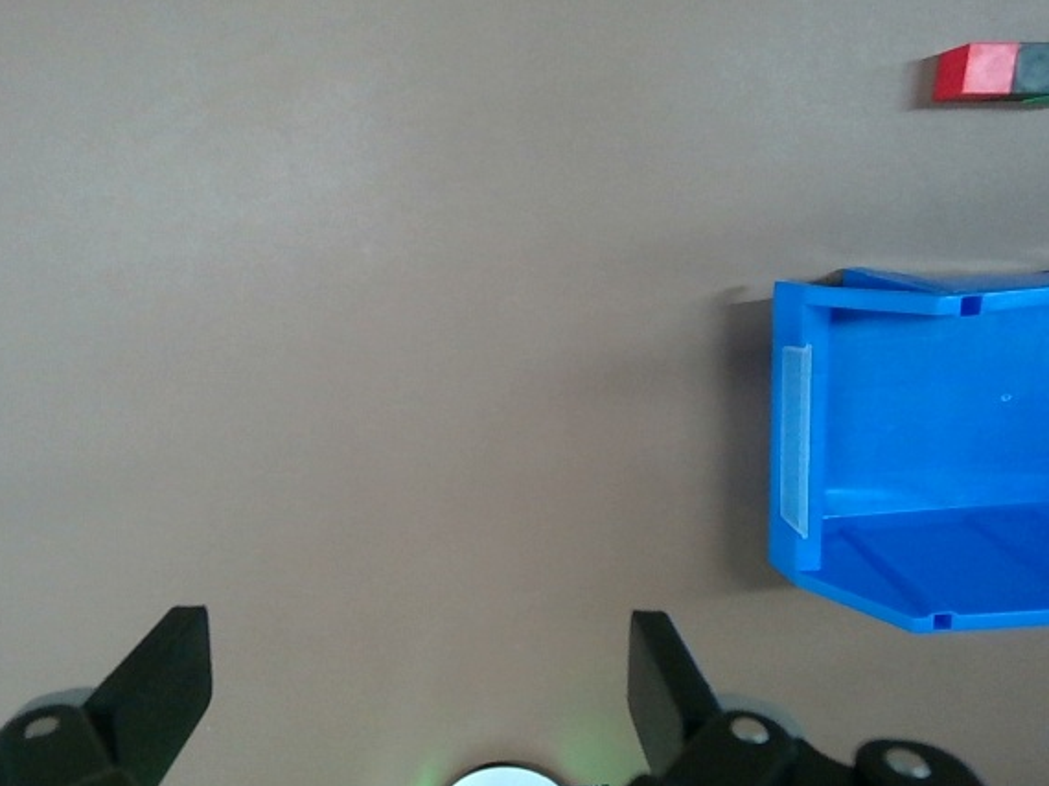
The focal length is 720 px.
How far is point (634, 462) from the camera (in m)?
0.611
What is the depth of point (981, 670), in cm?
64.4
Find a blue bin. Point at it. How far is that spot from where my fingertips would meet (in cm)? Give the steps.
Where the fingertips would meet: pixel (420, 656), depth ~ 16.4 cm
Blue bin: pixel (908, 380), depth ~ 58.4 cm
Ahead = object depth - fingertip depth = 58.4 - 16.4 = 42.0 cm
Right of the fingertips ~ 37.6 cm
Down from the fingertips ~ -6.8 cm
Distance = sqrt(ahead**2 + right**2 + down**2) = sqrt(42.0**2 + 37.6**2 + (-6.8)**2) = 56.8 cm
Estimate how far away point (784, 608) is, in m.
0.639
